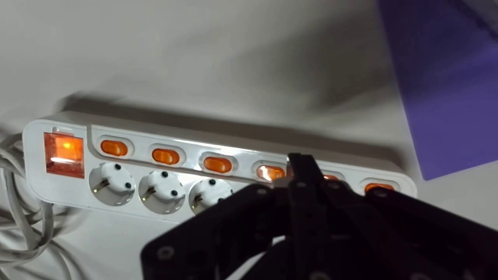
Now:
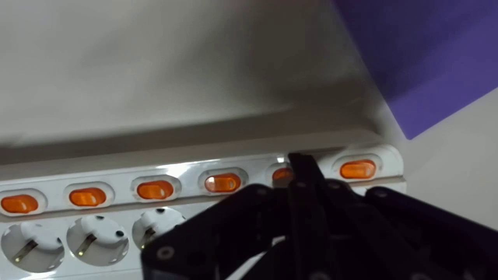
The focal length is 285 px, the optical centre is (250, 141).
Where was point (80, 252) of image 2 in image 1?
[143, 198]
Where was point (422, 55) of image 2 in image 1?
[452, 115]
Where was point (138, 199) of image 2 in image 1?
[202, 168]
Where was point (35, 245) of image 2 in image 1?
[108, 184]
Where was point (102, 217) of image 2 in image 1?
[166, 176]
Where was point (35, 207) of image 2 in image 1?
[125, 154]
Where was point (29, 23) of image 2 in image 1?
[159, 17]
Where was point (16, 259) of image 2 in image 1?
[94, 190]
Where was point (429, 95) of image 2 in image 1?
[450, 148]
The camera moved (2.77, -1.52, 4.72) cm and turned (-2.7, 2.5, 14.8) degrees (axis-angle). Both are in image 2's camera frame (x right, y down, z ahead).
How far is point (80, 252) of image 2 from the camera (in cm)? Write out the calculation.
Same point in image 1: (143, 198)
Lens distortion: small
Without the rotation = (143, 198) rotated by (2.7, -2.5, -14.8) degrees = (147, 212)
Shift in x = 147 - 80 = 67 px
Pixels from centre = 147 - 250 = -103 px
Depth = (focal length * move right - pixels from centre * move ahead) / shift = (285 * 2.77 - (-103) * 4.72) / 67 = (789.45 - (-486.16)) / 67 = 1275.61 / 67 = 19.0 cm
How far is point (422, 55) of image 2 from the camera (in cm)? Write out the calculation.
Same point in image 1: (452, 115)
Lens distortion: small
Without the rotation = (452, 115) rotated by (2.7, -2.5, -14.8) degrees = (421, 54)
Shift in x = 421 - 422 = -1 px, too small to triangulate
Depth ≈ 19.2 cm
